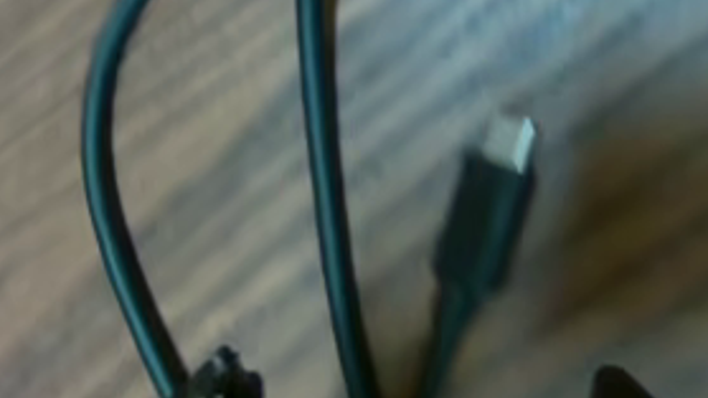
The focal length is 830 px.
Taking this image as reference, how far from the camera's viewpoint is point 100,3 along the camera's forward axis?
155 mm

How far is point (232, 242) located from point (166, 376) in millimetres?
27

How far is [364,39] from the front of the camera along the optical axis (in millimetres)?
139

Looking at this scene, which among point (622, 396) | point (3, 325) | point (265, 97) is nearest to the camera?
point (622, 396)

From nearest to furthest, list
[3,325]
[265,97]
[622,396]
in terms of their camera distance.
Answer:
[622,396]
[265,97]
[3,325]

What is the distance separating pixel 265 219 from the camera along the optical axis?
0.148 metres

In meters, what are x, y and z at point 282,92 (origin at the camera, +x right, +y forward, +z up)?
(-0.012, 0.145, 0.019)

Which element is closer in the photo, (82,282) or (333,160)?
(333,160)

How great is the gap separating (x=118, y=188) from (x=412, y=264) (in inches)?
2.25

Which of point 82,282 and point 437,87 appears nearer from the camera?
point 437,87

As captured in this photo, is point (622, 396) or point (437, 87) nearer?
point (622, 396)

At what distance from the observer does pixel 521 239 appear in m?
0.134

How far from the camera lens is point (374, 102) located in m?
0.140

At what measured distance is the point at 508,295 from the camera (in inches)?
5.35

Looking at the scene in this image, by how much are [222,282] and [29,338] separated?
4.2 centimetres

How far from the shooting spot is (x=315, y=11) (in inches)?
5.44

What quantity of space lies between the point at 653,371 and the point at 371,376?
4.6 cm

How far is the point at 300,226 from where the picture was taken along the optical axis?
146 mm

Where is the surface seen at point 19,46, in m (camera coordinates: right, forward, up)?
(-0.063, 0.161, 0.029)

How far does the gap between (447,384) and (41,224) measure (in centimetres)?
8.2

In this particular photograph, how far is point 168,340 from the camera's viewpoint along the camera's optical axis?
157mm

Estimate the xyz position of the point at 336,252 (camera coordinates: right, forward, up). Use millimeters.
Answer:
(-3, 142, -9)

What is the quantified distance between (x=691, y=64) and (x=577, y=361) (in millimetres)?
51
